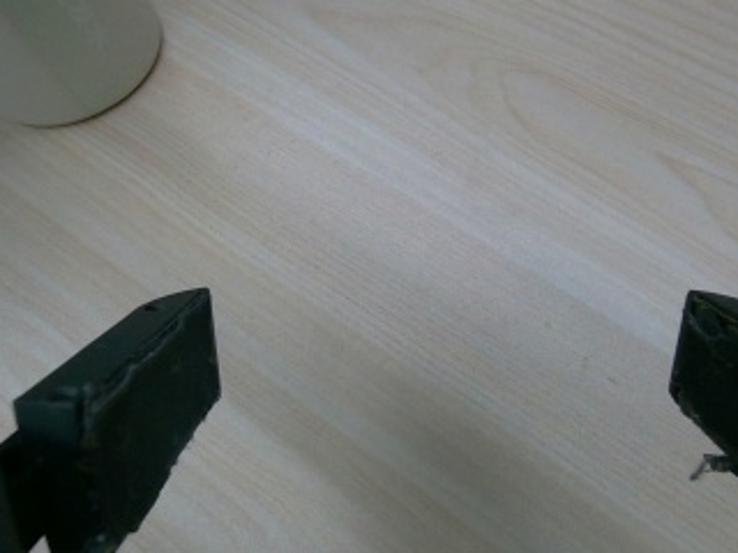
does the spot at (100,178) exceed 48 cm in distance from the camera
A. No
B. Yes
A
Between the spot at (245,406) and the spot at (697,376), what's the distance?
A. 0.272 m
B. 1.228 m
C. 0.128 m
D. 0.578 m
C
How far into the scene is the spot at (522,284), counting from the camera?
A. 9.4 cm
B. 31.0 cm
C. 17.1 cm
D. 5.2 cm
C
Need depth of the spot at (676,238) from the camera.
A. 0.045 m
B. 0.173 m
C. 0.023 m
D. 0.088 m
B
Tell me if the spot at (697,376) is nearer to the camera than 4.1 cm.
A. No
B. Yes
A
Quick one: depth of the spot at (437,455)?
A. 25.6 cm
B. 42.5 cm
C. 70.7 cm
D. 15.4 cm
D
